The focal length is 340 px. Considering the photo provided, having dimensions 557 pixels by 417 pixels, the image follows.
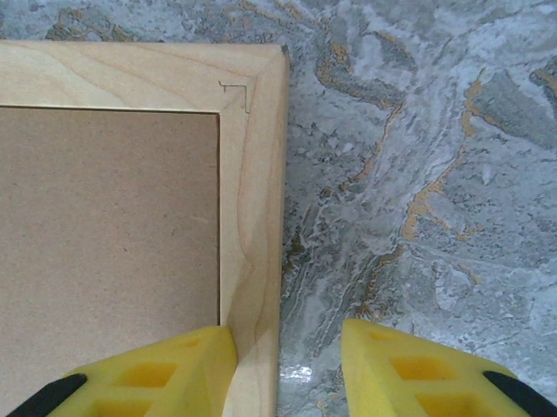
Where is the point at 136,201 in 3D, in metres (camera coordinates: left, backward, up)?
(0.038, -0.091, 0.002)

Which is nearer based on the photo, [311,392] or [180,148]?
[180,148]

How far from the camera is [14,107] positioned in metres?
0.09

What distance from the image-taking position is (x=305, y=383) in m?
0.11

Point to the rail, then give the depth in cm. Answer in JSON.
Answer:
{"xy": [252, 174], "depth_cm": 8.8}

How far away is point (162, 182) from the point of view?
3.51 inches

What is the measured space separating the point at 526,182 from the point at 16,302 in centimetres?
14.9

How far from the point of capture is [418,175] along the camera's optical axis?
0.09 m

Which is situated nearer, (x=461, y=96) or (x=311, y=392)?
(x=461, y=96)

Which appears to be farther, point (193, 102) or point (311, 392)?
point (311, 392)

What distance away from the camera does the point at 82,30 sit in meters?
0.09

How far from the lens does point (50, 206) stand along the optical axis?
3.63 inches

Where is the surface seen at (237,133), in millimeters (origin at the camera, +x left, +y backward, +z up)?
(11, -85, 19)

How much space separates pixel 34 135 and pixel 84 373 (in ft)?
0.20

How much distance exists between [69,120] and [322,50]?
6.8cm

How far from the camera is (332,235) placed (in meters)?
0.10

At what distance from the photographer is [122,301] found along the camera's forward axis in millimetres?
96

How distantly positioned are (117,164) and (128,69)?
0.02 metres
